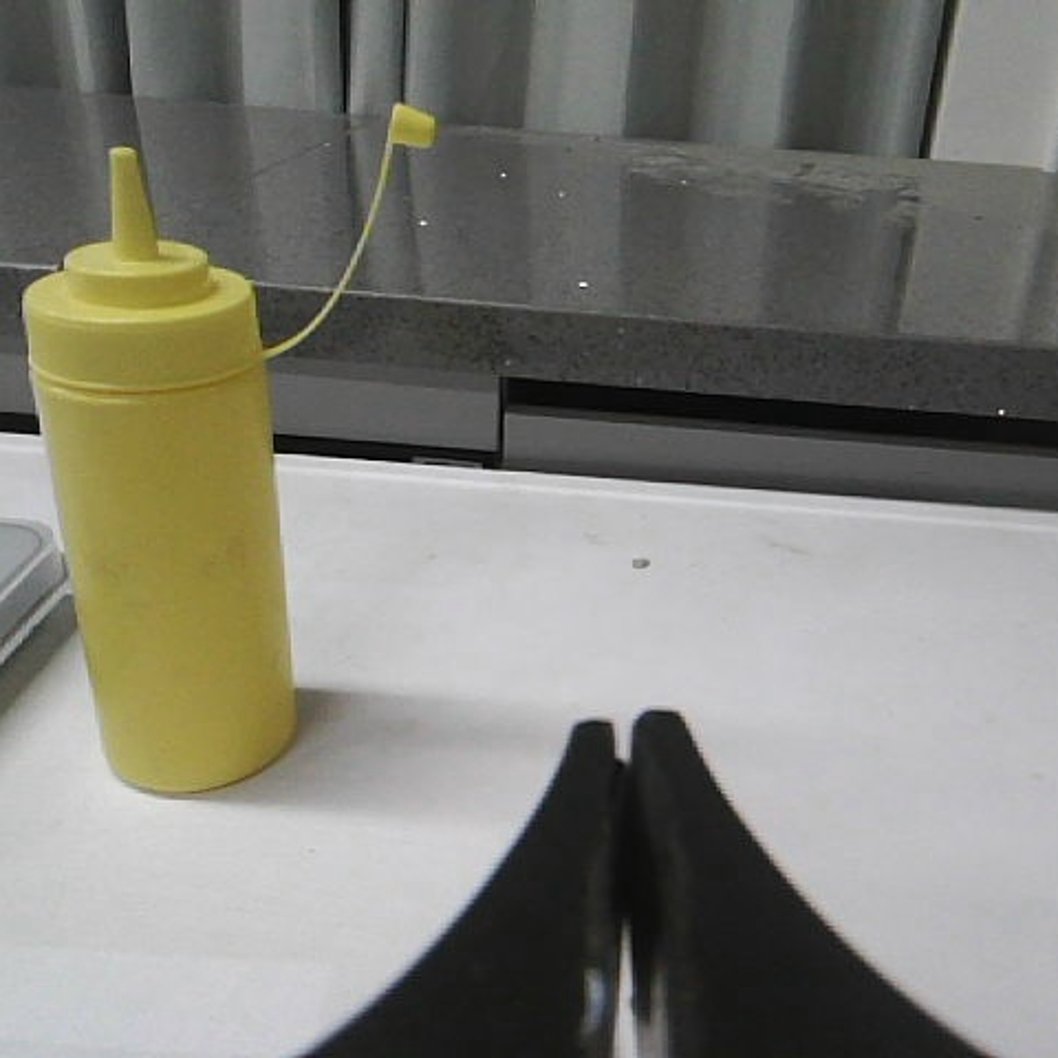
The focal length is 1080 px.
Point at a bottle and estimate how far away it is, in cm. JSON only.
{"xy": [150, 380], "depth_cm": 29.5}
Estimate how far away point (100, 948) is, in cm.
30.4
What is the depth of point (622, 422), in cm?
59.9
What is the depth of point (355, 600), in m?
0.475
